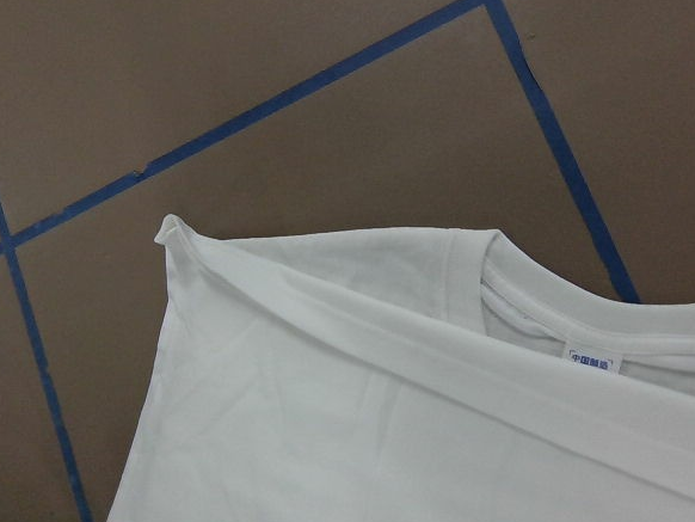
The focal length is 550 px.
**Say which is nearer to the lens: point [475, 87] or point [55, 40].
(A) point [55, 40]
(B) point [475, 87]**
B

**Is point [395, 397] less than 19 inches from the camera?
(A) No
(B) Yes**
B

**How far does the camera sit from point [167, 296]?
(A) 58.8 inches
(B) 37.2 inches
(C) 14.9 inches
(D) 23.6 inches**
C

**Camera-to-point [385, 350] range?
(A) 13.3 inches
(B) 22.8 inches**
A

**What's the depth of point [643, 305] in this frame?
(A) 2.8 inches
(B) 4.5 inches
(C) 7.3 inches
(D) 11.7 inches**
D

**Find the depth of point [594, 507].
(A) 12.0 inches
(B) 1.8 inches
(C) 6.4 inches
(D) 3.4 inches**
A

**I want to know how far point [475, 87] is from point [594, 507].
(A) 43.8 inches
(B) 16.1 inches
(C) 26.6 inches
(D) 9.8 inches**
D

**How far are point [55, 40] and point [395, 397] from each other?
(A) 14.3 inches
(B) 26.0 inches**
A

